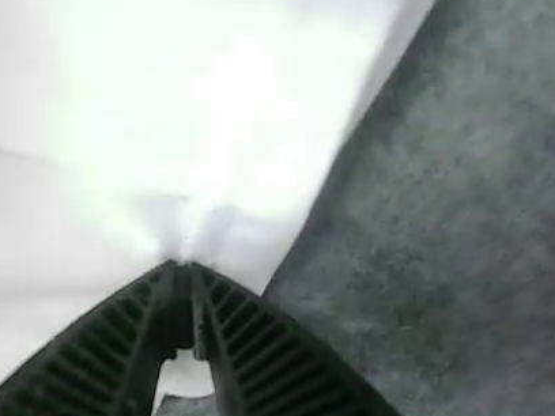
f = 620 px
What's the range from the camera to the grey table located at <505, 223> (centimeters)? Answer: approx. 12.3 cm
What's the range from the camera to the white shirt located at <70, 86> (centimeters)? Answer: approx. 11.2 cm
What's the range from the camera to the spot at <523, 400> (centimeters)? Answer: approx. 13.7 cm
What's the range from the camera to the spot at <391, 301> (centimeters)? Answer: approx. 12.8 cm
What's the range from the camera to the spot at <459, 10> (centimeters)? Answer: approx. 10.9 cm
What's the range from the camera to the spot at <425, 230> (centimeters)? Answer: approx. 12.3 cm
